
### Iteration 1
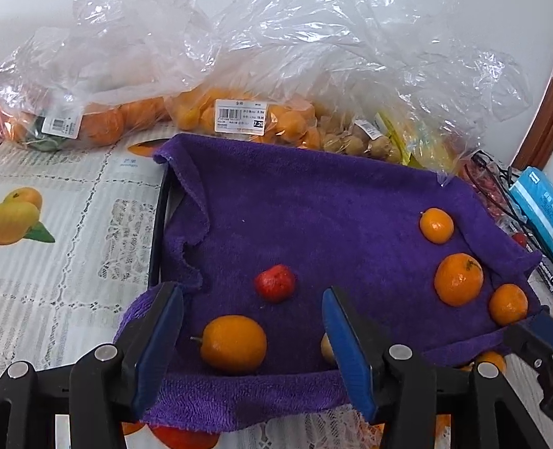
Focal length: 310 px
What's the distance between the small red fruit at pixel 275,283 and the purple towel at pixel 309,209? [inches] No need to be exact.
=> Approx. 4 inches
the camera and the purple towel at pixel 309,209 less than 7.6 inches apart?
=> No
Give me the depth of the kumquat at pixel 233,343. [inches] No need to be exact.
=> Approx. 6 inches

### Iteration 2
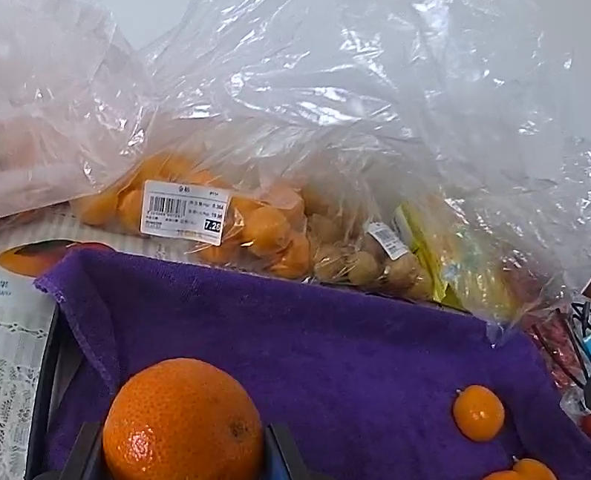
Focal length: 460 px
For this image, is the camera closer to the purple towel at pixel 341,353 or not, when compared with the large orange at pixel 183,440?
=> No
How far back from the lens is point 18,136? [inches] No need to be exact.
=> Approx. 6 inches
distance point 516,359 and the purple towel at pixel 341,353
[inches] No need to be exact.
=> Approx. 6 inches
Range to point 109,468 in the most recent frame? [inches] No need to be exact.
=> Approx. 4 inches
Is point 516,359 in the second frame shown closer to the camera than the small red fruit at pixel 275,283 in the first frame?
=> No

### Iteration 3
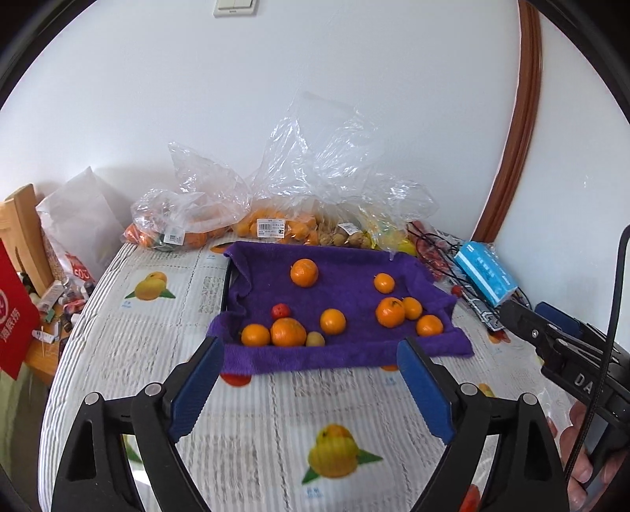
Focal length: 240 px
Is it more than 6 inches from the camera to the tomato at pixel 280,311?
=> Yes
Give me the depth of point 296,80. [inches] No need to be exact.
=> Approx. 15 inches
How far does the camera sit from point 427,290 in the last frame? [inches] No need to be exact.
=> Approx. 15 inches
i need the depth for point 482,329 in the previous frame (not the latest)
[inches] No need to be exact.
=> Approx. 12 inches
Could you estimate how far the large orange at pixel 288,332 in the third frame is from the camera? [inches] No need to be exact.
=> Approx. 11 inches
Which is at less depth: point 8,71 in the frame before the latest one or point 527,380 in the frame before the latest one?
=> Point 8,71 in the frame before the latest one
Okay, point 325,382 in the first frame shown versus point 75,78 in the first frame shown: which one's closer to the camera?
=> Point 325,382 in the first frame shown
